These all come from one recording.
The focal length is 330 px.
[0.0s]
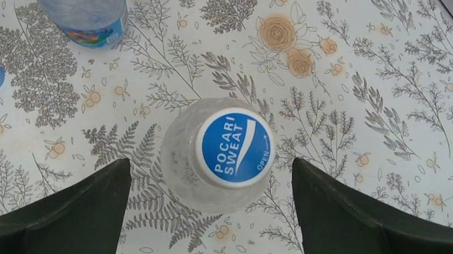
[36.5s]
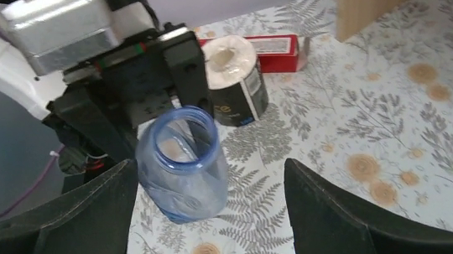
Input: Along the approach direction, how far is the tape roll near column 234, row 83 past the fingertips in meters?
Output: 0.245 m
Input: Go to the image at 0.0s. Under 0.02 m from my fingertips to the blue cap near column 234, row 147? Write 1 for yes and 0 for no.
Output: 0
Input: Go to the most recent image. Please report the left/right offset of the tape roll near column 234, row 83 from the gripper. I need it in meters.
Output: right: 0.028 m
